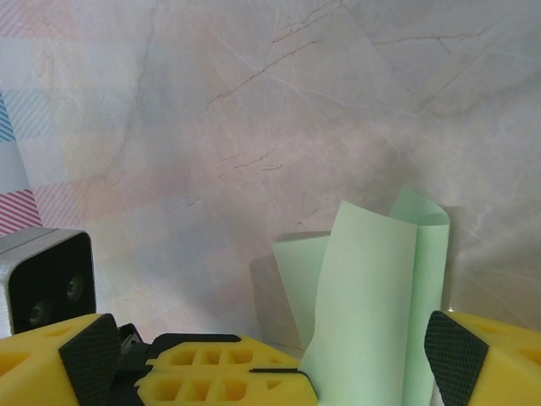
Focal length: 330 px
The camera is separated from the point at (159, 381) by 12.2 cm.
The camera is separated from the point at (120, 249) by 30.1 cm.
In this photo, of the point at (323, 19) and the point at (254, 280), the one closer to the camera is the point at (323, 19).
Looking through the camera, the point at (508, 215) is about 8.1 cm away.
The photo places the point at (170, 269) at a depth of 23.3 cm.
